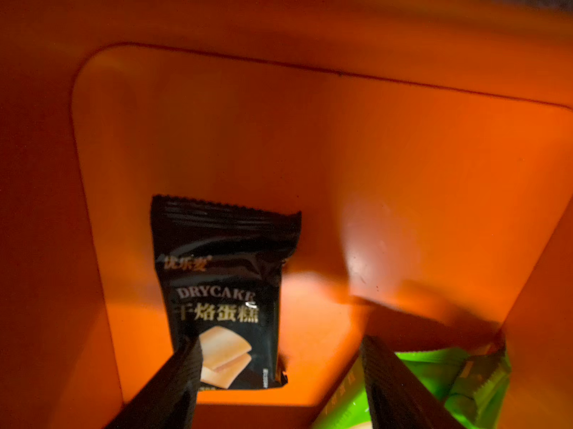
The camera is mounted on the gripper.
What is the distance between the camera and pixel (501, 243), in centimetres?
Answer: around 10.3 cm
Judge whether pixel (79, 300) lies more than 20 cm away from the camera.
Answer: no
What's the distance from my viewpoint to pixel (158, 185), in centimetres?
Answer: around 8.6 cm
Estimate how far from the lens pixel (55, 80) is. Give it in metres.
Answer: around 0.069 m
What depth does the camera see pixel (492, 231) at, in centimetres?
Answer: around 10.1 cm
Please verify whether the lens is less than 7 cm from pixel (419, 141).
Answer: no
